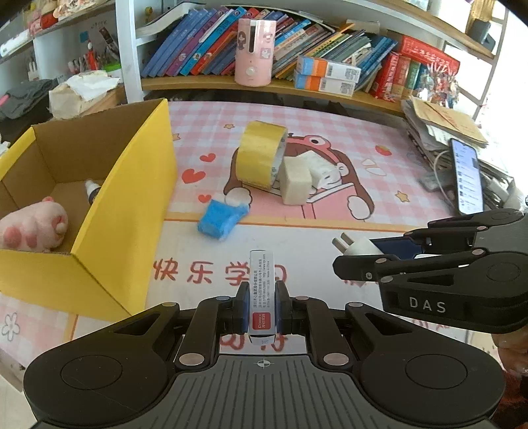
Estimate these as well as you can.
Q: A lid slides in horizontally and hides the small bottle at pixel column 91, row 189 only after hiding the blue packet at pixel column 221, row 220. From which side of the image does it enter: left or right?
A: right
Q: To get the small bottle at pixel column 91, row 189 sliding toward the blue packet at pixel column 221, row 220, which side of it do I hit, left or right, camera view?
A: left
